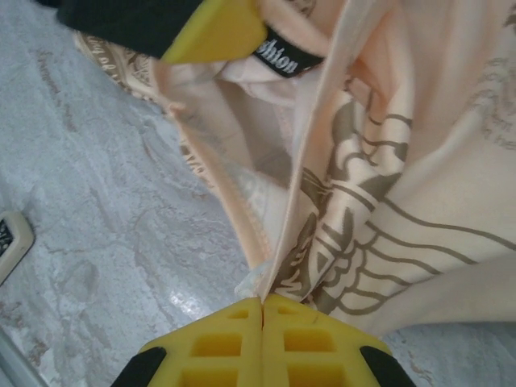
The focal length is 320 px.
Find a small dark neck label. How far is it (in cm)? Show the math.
Pixel: (286, 56)
Endpoints: (262, 44), (308, 69)
Apparent span = sqrt((308 - 262)^2 + (69 - 44)^2) = 52 px
Actual span ≈ 2.2 cm
Depth = focal length * actual span / apparent span = 320 * 2.2 / 52 = 13.5 cm
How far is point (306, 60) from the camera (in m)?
0.128
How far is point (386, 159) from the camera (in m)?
0.099
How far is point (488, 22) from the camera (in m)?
0.127
